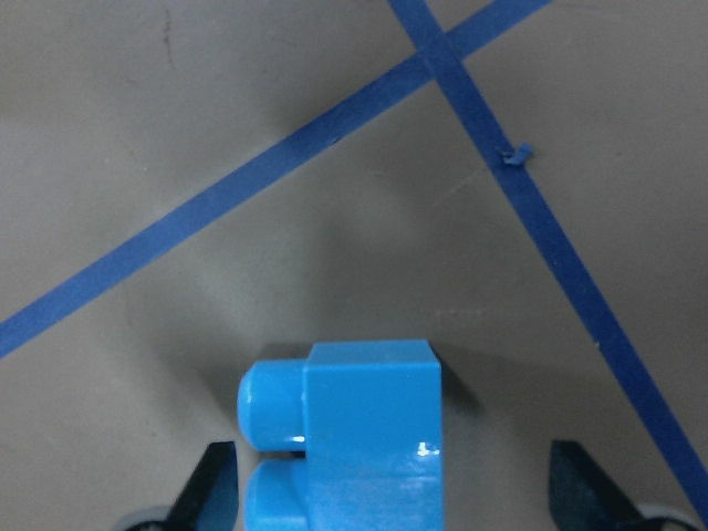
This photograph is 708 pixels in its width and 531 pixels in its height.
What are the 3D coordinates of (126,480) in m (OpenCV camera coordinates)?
(-0.079, 0.074, 0.174)

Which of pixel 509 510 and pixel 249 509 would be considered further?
pixel 509 510

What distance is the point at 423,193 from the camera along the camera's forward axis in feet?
0.537

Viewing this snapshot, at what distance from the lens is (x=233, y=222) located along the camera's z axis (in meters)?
0.166

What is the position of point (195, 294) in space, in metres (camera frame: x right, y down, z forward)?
(-0.054, 0.010, 0.169)

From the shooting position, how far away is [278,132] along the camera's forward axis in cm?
16.2

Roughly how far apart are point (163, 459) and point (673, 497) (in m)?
0.174

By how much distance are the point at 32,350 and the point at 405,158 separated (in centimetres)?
13.8

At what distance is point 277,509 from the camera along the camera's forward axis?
14.9cm

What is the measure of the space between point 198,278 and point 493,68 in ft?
0.381

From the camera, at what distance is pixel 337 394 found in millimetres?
140

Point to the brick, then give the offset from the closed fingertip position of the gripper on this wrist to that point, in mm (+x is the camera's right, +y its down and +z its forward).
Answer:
[349, 444], offset (-15, -9, -19)

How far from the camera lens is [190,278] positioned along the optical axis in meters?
0.168

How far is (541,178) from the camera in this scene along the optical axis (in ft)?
0.537

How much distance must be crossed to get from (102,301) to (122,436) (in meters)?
0.046

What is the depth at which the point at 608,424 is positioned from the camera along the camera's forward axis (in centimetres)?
17.0

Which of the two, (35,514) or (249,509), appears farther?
(35,514)
